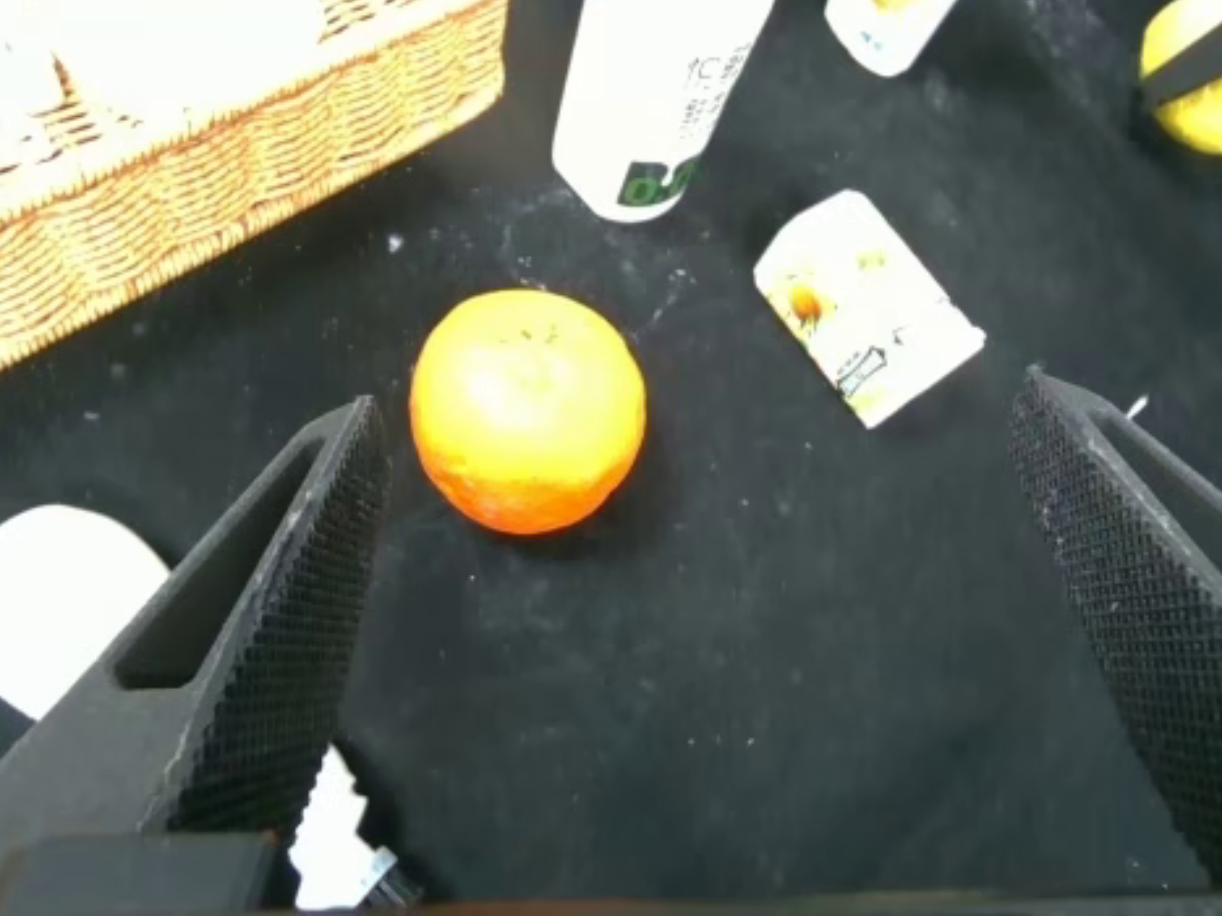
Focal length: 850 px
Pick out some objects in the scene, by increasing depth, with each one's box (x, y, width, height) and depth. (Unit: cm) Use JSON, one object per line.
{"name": "orange fruit", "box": [411, 291, 235, 243], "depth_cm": 23.2}
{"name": "white yellow container", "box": [754, 191, 232, 238], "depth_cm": 30.6}

